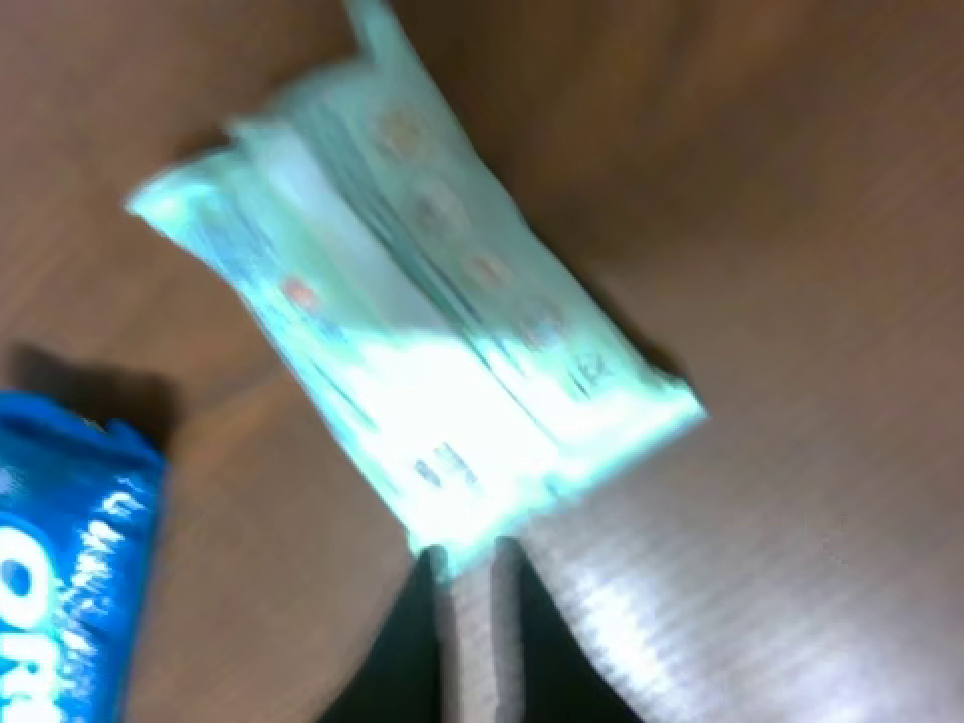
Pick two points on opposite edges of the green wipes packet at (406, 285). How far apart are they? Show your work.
Actual size ≈ 13.5 cm
Edges: (263, 115), (581, 493)
Size in the image = √((581 - 263)² + (493 - 115)²) = 494 px
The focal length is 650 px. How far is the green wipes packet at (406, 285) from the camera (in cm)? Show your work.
Distance = focal length × actual size / size in the image = 650 × 13.5 / 494 = 17.8 cm
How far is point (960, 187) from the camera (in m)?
0.152
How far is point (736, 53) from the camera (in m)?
0.156
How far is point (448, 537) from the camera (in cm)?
18.6
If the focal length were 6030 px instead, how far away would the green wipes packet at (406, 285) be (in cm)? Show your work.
Distance = focal length × actual size / size in the image = 6030 × 13.5 / 494 = 164.8 cm
